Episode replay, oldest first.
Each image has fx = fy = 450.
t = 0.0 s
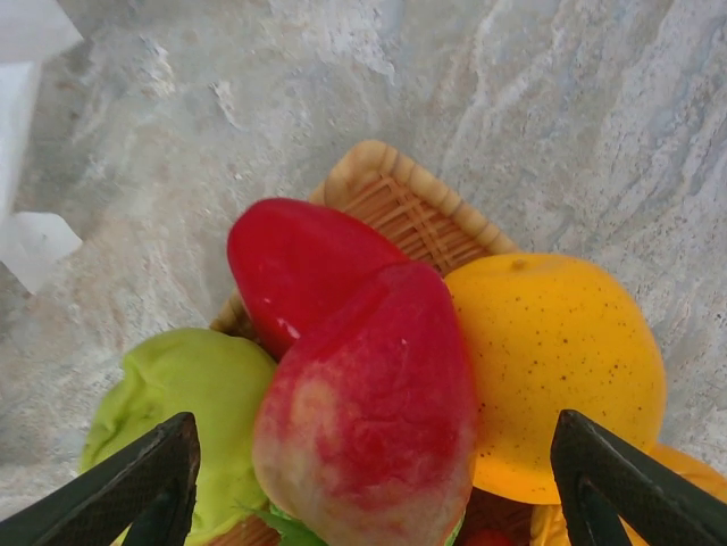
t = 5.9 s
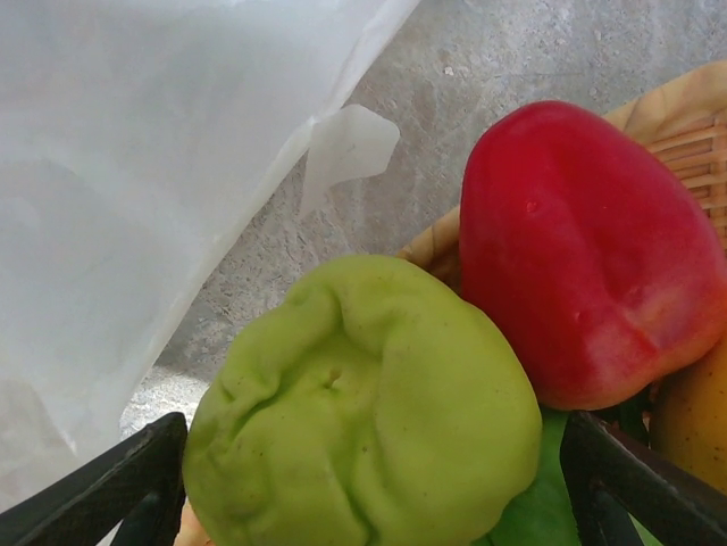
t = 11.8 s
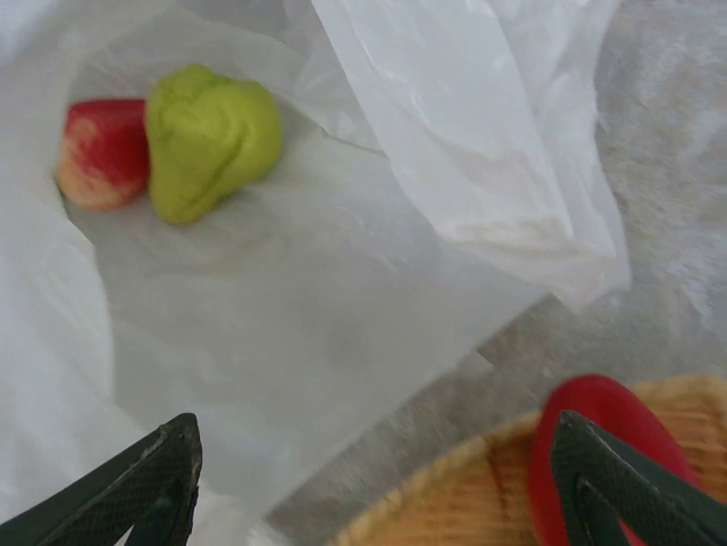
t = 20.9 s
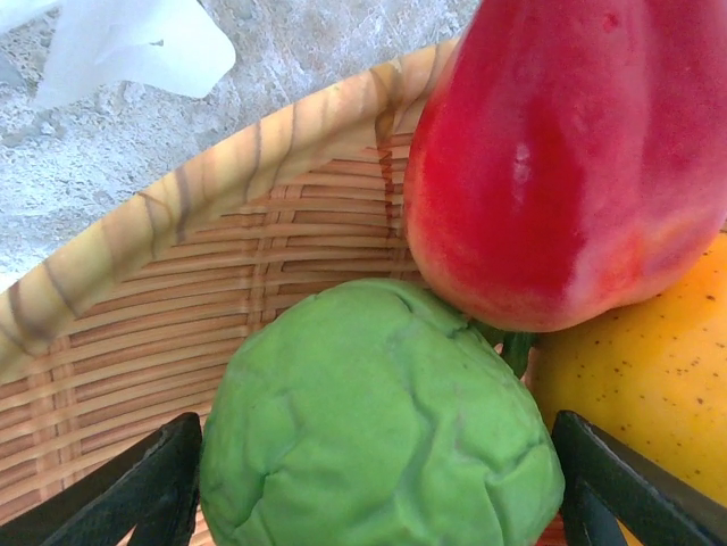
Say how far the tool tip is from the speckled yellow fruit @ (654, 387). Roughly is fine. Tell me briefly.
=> Approximately 56 mm.
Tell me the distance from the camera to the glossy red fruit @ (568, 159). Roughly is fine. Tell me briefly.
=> The camera is 67 mm from the glossy red fruit @ (568, 159).
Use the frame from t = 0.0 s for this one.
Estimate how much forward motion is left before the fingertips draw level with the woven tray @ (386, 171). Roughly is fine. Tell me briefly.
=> About 99 mm, forward only.
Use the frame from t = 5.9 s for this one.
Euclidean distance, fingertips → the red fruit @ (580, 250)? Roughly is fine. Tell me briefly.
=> I'd put it at 58 mm.
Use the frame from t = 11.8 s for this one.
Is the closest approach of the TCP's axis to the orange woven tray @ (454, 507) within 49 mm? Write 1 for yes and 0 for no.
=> 0
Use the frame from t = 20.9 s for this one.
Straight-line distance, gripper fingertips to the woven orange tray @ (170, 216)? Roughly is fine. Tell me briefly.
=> 60 mm, roughly.
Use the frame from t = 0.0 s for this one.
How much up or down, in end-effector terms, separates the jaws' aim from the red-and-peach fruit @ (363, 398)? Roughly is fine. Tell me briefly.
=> Moving 5 mm up aligns it.
